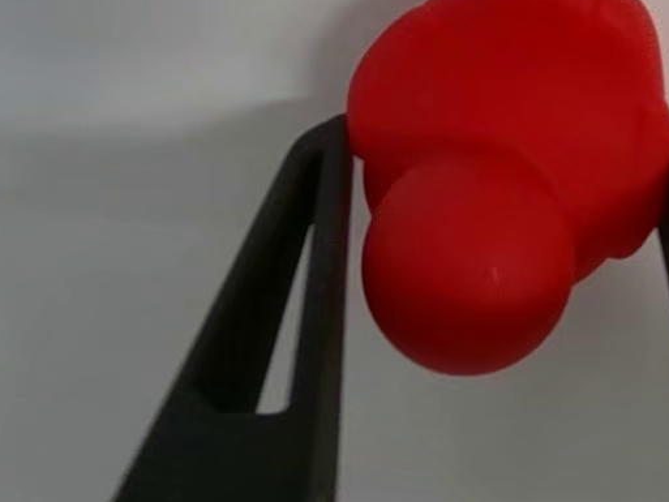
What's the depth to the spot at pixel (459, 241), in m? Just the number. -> 0.087
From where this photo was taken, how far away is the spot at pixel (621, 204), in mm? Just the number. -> 95
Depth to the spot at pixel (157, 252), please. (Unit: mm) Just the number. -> 159
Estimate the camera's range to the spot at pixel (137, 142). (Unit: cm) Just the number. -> 14.9
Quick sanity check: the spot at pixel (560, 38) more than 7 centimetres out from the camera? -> Yes
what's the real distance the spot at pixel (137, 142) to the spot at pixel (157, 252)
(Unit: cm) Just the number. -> 2.1
